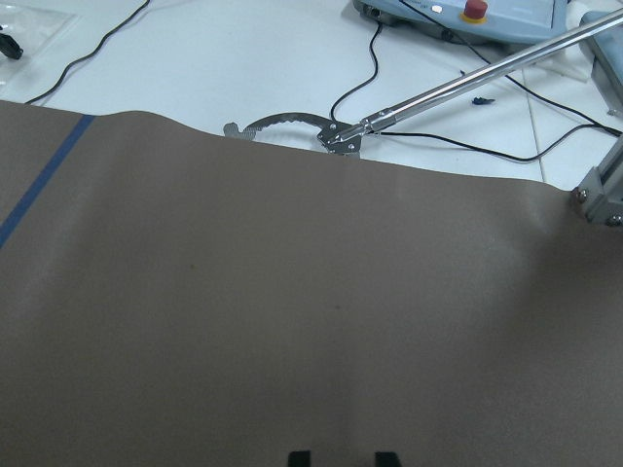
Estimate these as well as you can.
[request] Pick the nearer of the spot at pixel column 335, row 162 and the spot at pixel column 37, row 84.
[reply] The closer one is the spot at pixel column 335, row 162.
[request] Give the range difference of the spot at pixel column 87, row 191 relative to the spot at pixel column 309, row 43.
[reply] -311 mm, approximately.
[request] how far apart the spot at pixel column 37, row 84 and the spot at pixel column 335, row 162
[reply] 409 mm or so.
